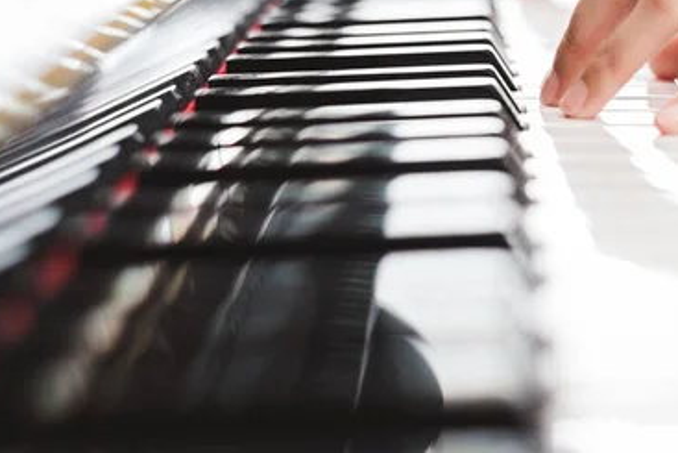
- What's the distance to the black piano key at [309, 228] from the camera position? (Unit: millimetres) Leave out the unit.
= 318
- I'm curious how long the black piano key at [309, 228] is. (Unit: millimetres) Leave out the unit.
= 90
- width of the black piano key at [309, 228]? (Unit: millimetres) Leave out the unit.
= 10
